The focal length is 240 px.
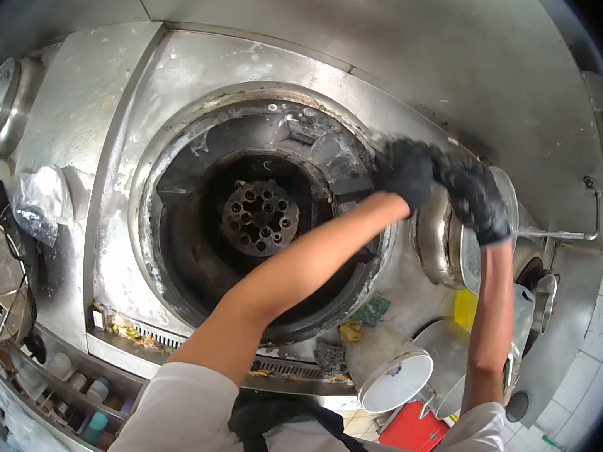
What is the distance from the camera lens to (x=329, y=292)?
41.3cm

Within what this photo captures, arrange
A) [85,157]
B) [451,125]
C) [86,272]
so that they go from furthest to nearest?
[451,125], [86,272], [85,157]

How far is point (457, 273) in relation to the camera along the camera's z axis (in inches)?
19.86

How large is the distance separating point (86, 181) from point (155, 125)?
0.673 ft

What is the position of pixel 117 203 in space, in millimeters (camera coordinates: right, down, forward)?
(-422, -55, 424)

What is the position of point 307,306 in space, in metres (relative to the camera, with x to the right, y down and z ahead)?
(0.013, 0.147, 0.419)

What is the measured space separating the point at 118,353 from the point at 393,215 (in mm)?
675

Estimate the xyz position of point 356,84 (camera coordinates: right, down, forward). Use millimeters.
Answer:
(144, -356, 509)

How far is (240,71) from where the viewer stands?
17.38 inches

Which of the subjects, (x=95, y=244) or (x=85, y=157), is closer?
(x=85, y=157)

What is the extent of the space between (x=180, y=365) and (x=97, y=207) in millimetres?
472

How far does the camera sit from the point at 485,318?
261mm

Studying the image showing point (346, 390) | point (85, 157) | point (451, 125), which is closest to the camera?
point (85, 157)

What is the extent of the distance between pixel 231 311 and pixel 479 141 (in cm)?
75.4

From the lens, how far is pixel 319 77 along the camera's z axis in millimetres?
488

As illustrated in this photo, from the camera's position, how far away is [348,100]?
509mm

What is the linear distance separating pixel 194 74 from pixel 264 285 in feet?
1.608

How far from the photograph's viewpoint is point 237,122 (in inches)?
13.29

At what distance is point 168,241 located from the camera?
13.34 inches

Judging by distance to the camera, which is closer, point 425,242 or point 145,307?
point 145,307

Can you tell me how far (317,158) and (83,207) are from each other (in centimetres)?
51.8

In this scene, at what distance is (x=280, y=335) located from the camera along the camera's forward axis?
1.386ft

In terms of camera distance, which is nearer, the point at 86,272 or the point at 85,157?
the point at 85,157
